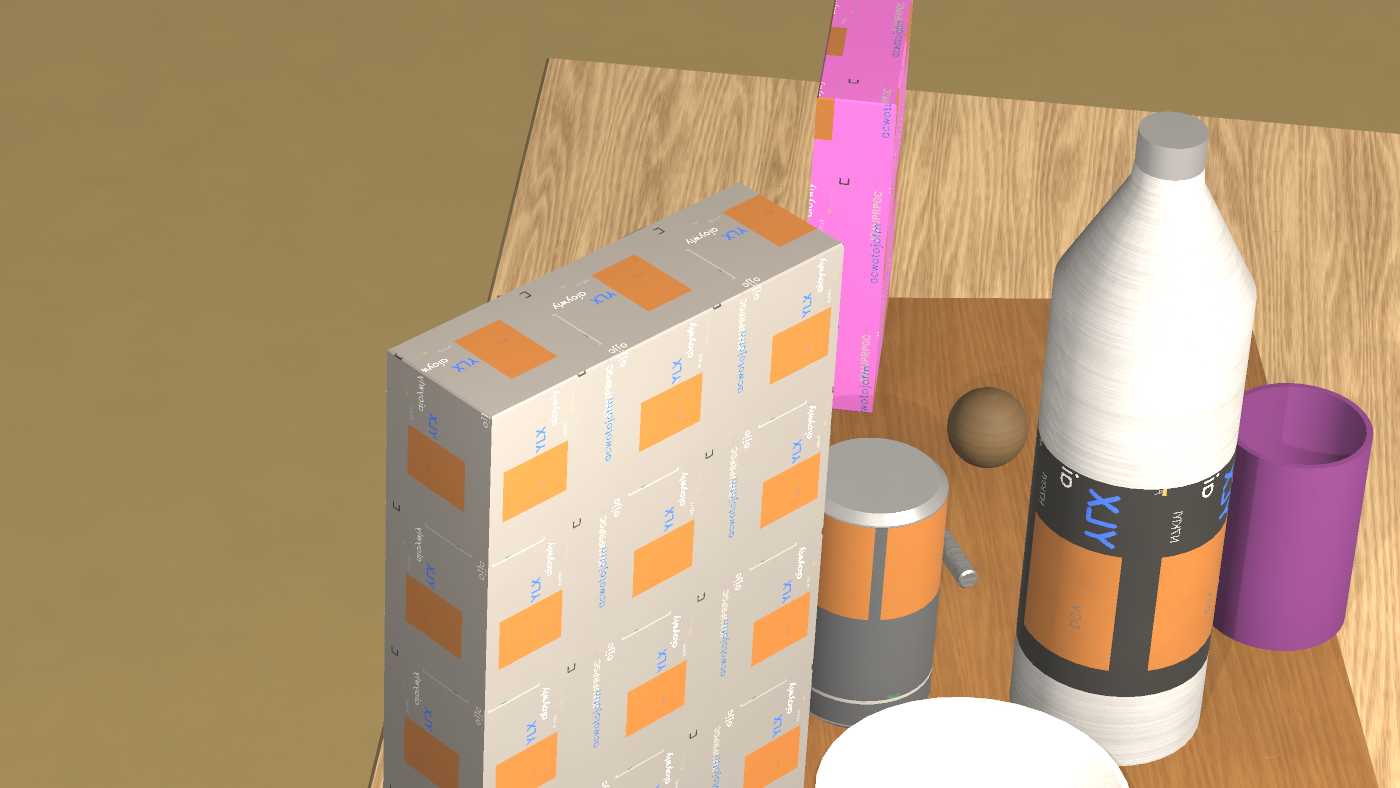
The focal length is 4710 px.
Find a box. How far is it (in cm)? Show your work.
Pixel: (861, 176)
Edge pixels: (810, 200), (895, 207)
Apparent span = √((895 - 810)² + (207 - 200)²) = 85 px
Real span ≈ 4.1 cm
Distance from the camera = focal length · real span / apparent span = 4710 · 4.1 / 85 = 227.2 cm
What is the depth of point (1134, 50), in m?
4.188
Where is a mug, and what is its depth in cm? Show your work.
Pixel: (1292, 517)
Edge pixels: (1276, 650), (1312, 386)
Apparent span = √((1312 - 1276)² + (650 - 386)²) = 266 px
Real span ≈ 12.5 cm
Distance from the camera = focal length · real span / apparent span = 4710 · 12.5 / 266 = 221.3 cm
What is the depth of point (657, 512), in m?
1.887
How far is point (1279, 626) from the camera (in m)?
2.200
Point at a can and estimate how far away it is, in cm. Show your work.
Pixel: (877, 579)
Edge pixels: (870, 714), (891, 440)
Apparent span = √((891 - 870)² + (714 - 440)²) = 275 px
Real span ≈ 12.6 cm
Distance from the camera = focal length · real span / apparent span = 4710 · 12.6 / 275 = 215.8 cm
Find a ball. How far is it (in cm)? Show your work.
Pixel: (987, 427)
Edge pixels: (987, 387), (987, 467)
Apparent span = 467 - 387 = 80 px
Real span ≈ 3.9 cm
Distance from the camera = focal length · real span / apparent span = 4710 · 3.9 / 80 = 229.6 cm
